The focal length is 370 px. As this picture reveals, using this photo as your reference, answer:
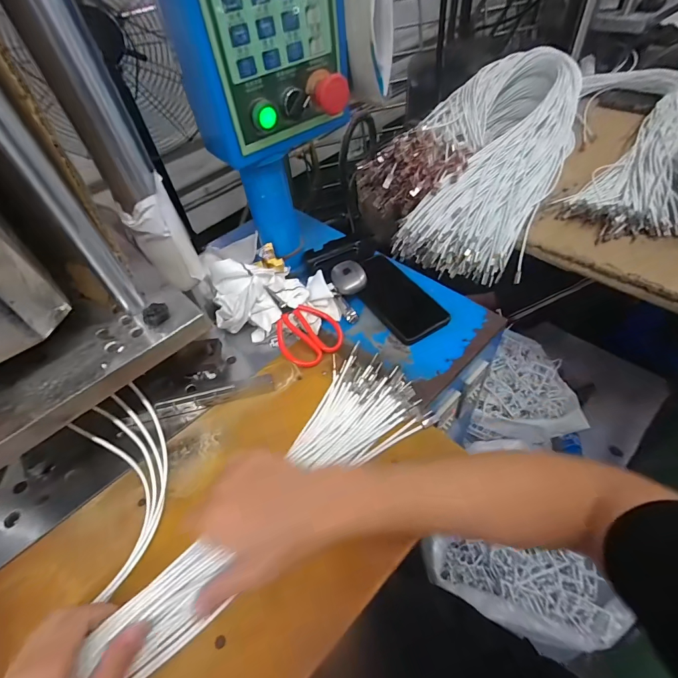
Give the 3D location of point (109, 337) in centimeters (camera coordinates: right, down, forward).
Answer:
(-22.6, -0.2, 36.5)

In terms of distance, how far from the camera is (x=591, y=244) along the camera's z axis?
604mm

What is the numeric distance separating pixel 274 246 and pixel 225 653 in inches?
17.68

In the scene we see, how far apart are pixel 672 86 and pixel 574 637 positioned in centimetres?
108.6

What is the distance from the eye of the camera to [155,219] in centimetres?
39.6

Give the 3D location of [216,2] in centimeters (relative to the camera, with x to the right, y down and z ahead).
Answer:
(-10.6, -29.2, 32.1)

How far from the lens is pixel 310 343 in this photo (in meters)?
0.48

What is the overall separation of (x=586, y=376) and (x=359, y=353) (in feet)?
3.40

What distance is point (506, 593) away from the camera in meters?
0.59

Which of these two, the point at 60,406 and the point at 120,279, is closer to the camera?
the point at 60,406

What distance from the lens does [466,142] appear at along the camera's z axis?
0.70 metres

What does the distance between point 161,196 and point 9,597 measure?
400 millimetres

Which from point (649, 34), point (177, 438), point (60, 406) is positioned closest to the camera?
point (60, 406)

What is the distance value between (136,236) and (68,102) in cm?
12.9

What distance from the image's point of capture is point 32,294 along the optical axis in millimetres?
308

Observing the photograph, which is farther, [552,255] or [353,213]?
[353,213]

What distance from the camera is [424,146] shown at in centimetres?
66.1

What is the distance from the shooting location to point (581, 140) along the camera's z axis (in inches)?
31.91

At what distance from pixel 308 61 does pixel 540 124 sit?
0.46 metres

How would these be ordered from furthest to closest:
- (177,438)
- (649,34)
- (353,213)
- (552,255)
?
(353,213) → (649,34) → (552,255) → (177,438)

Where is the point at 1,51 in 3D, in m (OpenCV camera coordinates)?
(-0.212, -0.181, 0.233)

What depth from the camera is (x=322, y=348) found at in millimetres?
474

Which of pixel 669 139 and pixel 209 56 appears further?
pixel 669 139
